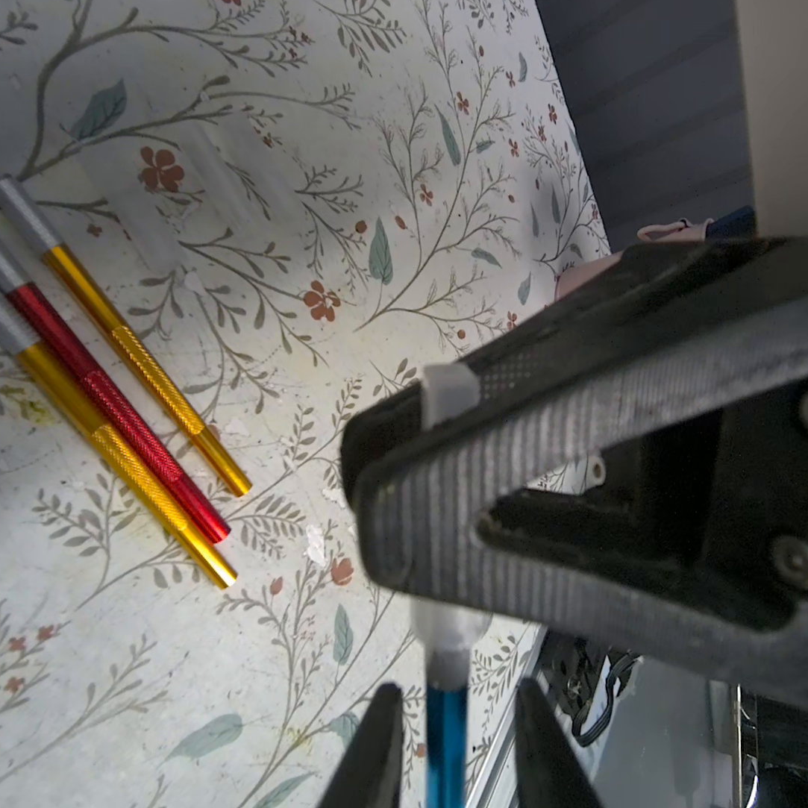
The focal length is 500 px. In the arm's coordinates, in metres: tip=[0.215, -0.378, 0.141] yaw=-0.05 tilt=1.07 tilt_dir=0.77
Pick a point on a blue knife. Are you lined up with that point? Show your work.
Blue knife: at (448, 749)
Where the gripper would land if lowered vertically: (179, 636)
Offset right in the picture ≈ -0.013 m, after correcting for the viewing angle (in raw pixels, the point is right of the landing spot)
Offset up in the picture ≈ -0.003 m
Picture right, in the arm's axes = (cos(yaw), sin(yaw)) = (cos(-0.05), sin(-0.05)) = (0.999, -0.050)
Picture up, in the arm's axes = (-sin(yaw), cos(yaw)) = (0.050, 0.999)
Move = offset right × picture right + offset up × picture up = -0.013 × (0.999, -0.050) + (-0.003) × (0.050, 0.999) = (-0.013, -0.002) m
Goal = tip + move = (0.215, -0.378) + (-0.013, -0.002) = (0.202, -0.380) m
Distance to move = √((-0.013)² + (-0.002)²) = 0.013 m
Lined up (within 0.02 m)? 0.013 < 0.02, so yes
